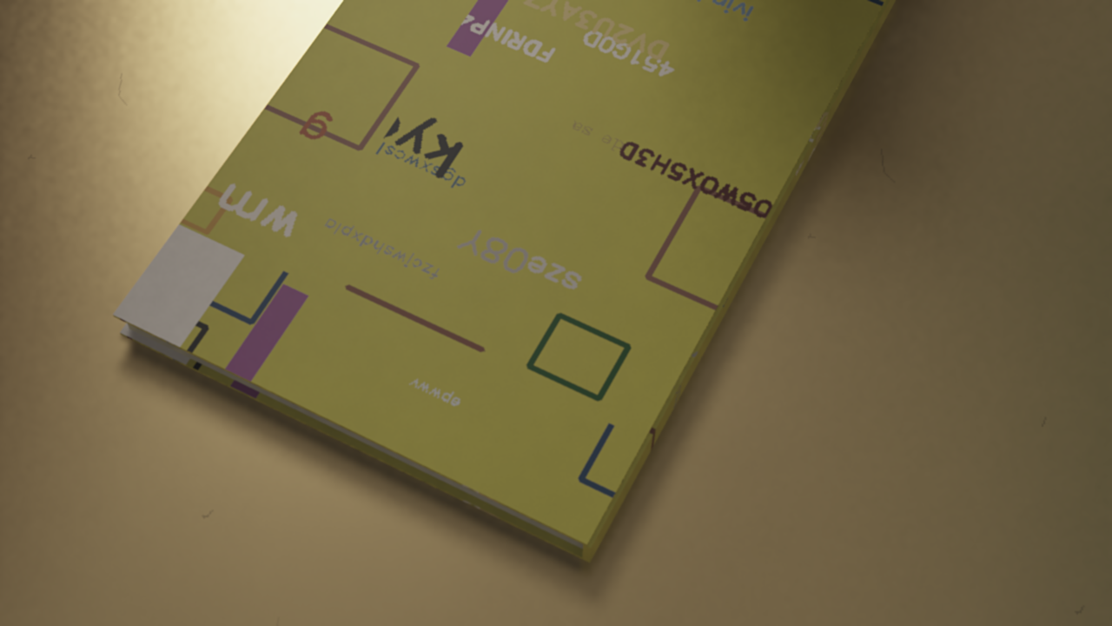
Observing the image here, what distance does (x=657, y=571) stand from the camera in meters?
0.44

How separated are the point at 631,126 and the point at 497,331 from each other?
0.07 m

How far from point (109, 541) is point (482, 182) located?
12.9cm

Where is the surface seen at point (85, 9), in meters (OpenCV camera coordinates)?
(-0.131, -0.084, 0.520)

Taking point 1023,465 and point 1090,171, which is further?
point 1090,171

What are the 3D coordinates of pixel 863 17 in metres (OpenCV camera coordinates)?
(0.084, -0.080, 0.509)

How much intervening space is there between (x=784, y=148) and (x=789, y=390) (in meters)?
0.07

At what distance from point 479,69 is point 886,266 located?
119mm

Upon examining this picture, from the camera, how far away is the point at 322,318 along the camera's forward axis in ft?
1.51

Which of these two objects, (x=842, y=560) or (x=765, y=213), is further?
(x=765, y=213)

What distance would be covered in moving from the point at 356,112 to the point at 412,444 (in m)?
0.10

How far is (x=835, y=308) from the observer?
0.47m

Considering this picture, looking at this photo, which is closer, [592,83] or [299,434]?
[299,434]

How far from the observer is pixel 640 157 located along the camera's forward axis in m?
0.48

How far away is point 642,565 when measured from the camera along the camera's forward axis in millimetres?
440

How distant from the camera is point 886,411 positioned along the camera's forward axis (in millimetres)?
461

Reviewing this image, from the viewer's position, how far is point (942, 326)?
47.3 centimetres

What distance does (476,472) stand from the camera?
0.44 m

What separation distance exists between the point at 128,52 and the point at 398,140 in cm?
8.5

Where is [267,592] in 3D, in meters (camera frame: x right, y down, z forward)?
(-0.067, 0.065, 0.436)

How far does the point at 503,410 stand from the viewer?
449mm
